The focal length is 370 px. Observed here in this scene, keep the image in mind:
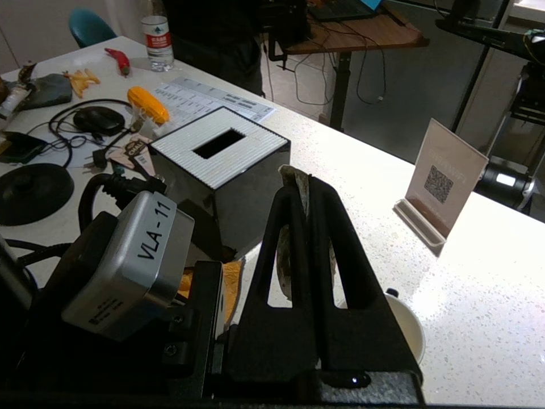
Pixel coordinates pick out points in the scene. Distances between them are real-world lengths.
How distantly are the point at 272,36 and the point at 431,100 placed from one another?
35.84 inches

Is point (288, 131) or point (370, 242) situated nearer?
point (370, 242)

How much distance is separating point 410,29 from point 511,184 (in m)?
0.63

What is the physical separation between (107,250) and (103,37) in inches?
70.65

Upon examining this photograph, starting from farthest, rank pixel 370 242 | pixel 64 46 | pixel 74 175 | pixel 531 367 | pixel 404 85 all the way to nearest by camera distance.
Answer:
1. pixel 64 46
2. pixel 404 85
3. pixel 74 175
4. pixel 370 242
5. pixel 531 367

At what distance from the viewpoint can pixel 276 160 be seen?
479 mm

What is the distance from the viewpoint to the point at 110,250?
0.13m

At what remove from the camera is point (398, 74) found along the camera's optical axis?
179.1 centimetres

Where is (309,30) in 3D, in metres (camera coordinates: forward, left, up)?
(1.267, -0.126, 0.605)

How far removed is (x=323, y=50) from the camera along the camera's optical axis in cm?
121.7

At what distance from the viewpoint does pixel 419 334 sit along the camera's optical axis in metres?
0.35

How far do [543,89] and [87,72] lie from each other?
138.9cm

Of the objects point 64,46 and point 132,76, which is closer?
point 132,76

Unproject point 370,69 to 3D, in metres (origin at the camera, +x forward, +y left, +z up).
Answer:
(1.876, -0.507, 0.698)

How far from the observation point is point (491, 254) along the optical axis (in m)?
0.53

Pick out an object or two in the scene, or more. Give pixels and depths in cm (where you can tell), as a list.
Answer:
- tissue box (220, 153): 47.1 cm
- tea bag (283, 255)
- cup (410, 329)
- QR-code sign (444, 182): 51.3 cm

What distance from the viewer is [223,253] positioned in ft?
1.64

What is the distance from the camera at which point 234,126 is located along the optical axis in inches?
20.21
